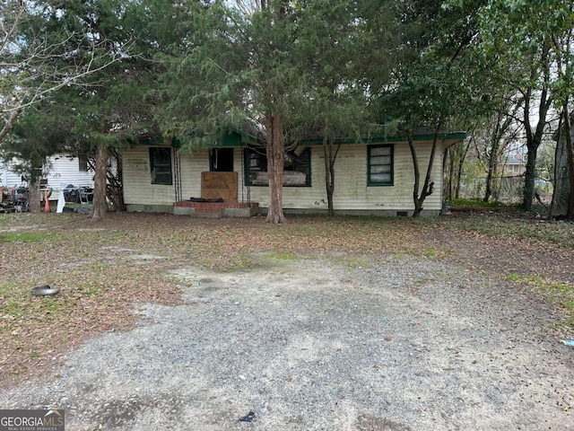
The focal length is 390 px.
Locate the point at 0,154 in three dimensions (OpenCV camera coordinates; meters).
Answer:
(-8.98, -1.90, 12.26)

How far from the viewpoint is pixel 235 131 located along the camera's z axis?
12.3 meters

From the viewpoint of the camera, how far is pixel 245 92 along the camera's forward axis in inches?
320

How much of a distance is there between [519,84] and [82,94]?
11083 millimetres

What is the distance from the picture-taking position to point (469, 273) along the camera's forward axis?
588cm

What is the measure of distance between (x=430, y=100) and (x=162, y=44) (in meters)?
6.72

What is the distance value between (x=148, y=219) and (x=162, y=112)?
4.66 metres

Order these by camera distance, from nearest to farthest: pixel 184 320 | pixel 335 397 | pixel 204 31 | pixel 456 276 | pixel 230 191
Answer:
pixel 335 397
pixel 184 320
pixel 456 276
pixel 204 31
pixel 230 191

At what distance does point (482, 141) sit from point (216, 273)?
2186cm

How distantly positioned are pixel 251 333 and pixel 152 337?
3.00 ft

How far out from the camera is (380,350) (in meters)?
3.32

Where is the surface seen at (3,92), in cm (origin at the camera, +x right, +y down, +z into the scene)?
(-531, -231, 732)

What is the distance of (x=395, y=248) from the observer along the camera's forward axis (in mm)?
7824

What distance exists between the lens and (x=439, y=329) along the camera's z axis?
3754mm

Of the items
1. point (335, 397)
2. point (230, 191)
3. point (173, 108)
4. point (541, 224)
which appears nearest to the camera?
point (335, 397)

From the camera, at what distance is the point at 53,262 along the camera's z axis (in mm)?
6754

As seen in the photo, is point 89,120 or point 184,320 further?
point 89,120

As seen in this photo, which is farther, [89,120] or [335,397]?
[89,120]

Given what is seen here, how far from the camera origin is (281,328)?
151 inches

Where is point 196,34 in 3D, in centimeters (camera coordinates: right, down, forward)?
(-182, -366, 792)

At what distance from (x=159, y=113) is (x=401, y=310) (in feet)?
24.3

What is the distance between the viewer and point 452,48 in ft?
35.8
